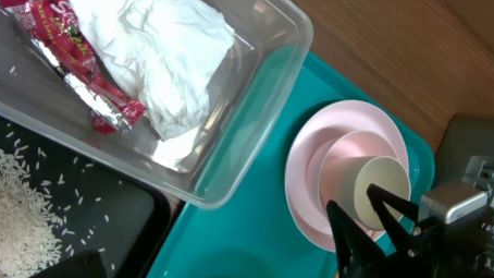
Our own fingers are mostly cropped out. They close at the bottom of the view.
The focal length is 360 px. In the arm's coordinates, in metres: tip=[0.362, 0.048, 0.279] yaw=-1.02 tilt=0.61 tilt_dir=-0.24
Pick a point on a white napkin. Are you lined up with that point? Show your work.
White napkin: pixel (159, 35)
Where the gripper would land if lowered straight down: (160, 178)
Error right in the image ≈ 0.008 m
Error up in the image ≈ 0.122 m
Image right, in the arm's axes = (cos(yaw), sin(yaw)) = (cos(-1.02), sin(-1.02)) = (0.523, -0.852)
Image up, in the arm's axes = (-sin(yaw), cos(yaw)) = (0.852, 0.523)
Move = error right × image right + error up × image up = 0.008 × (0.523, -0.852) + 0.122 × (0.852, 0.523) = (0.108, 0.057) m
Goal = tip + move = (0.362, 0.048) + (0.108, 0.057) = (0.470, 0.105) m
Length of the move = √(0.108² + 0.057²) = 0.122 m
Lined up (within 0.02 m)? 0.122 ≥ 0.02, so no
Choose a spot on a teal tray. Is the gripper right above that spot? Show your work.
Teal tray: pixel (236, 246)
Where the gripper would land if lowered straight down: (160, 178)
Error right in the image ≈ 0.095 m
Error up in the image ≈ -0.094 m
Image right, in the arm's axes = (cos(yaw), sin(yaw)) = (cos(-1.02), sin(-1.02)) = (0.523, -0.852)
Image up, in the arm's axes = (-sin(yaw), cos(yaw)) = (0.852, 0.523)
Move = error right × image right + error up × image up = 0.095 × (0.523, -0.852) + (-0.094) × (0.852, 0.523) = (-0.030, -0.130) m
Goal = tip + move = (0.362, 0.048) + (-0.030, -0.130) = (0.332, -0.082) m
Length of the move = √((-0.030)² + (-0.130)²) = 0.133 m
Lined up (within 0.02 m)? 0.133 ≥ 0.02, so no
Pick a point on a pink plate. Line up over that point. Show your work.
Pink plate: pixel (350, 116)
Where the gripper would land if lowered straight down: (160, 178)
Error right in the image ≈ 0.236 m
Error up in the image ≈ 0.054 m
Image right, in the arm's axes = (cos(yaw), sin(yaw)) = (cos(-1.02), sin(-1.02)) = (0.523, -0.852)
Image up, in the arm's axes = (-sin(yaw), cos(yaw)) = (0.852, 0.523)
Move = error right × image right + error up × image up = 0.236 × (0.523, -0.852) + 0.054 × (0.852, 0.523) = (0.169, -0.173) m
Goal = tip + move = (0.362, 0.048) + (0.169, -0.173) = (0.531, -0.125) m
Length of the move = √(0.169² + (-0.173)²) = 0.242 m
Lined up to begin with (within 0.02 m)? 0.242 ≥ 0.02, so no
